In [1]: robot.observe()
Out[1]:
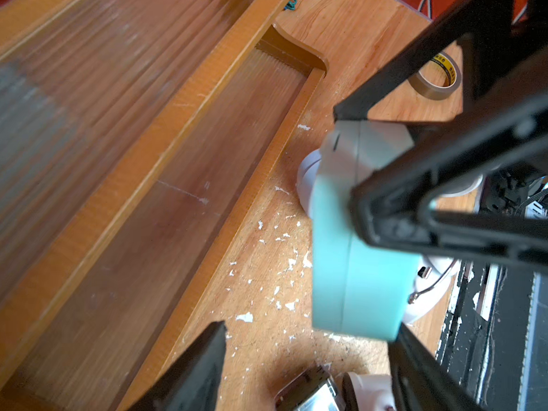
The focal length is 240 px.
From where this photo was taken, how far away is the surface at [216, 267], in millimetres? 268 millimetres
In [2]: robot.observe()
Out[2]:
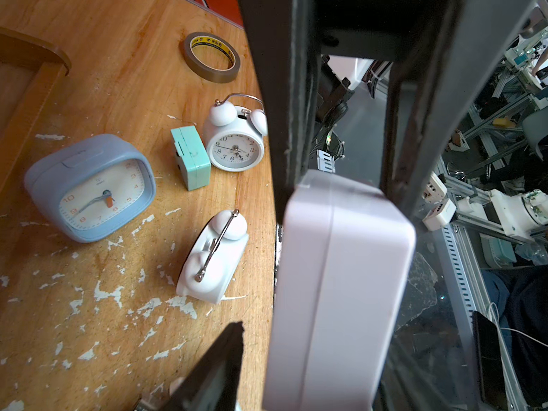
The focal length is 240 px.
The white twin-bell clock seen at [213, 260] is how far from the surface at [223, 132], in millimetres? 158 millimetres
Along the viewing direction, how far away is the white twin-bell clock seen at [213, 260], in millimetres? 228 millimetres
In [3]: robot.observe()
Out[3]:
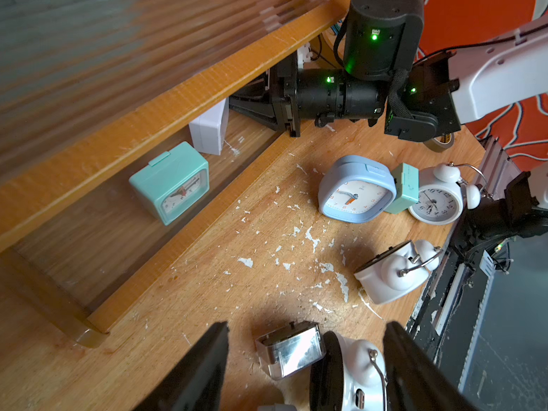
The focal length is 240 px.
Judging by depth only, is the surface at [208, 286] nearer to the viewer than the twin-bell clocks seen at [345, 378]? No
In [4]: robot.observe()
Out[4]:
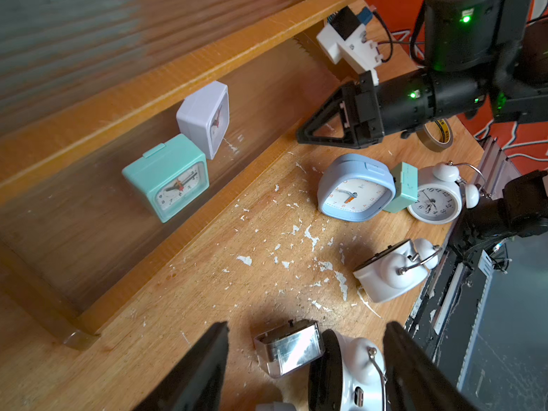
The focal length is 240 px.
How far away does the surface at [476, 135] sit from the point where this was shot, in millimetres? 612 millimetres
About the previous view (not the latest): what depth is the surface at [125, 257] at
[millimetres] 262 millimetres
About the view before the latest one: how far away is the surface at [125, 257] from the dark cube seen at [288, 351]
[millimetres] 185 millimetres
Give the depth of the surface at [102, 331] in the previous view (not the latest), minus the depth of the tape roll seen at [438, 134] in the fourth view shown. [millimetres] -275 millimetres
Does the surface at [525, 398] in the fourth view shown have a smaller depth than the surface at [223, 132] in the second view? No
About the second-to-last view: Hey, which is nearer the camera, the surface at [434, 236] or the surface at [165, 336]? The surface at [165, 336]
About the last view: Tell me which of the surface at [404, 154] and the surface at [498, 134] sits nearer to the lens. The surface at [404, 154]
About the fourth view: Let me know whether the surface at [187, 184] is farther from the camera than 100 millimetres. Yes
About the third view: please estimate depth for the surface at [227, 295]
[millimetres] 279 millimetres
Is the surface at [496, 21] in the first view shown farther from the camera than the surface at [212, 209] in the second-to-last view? No
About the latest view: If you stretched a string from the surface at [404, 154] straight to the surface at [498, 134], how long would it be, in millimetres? 390 millimetres
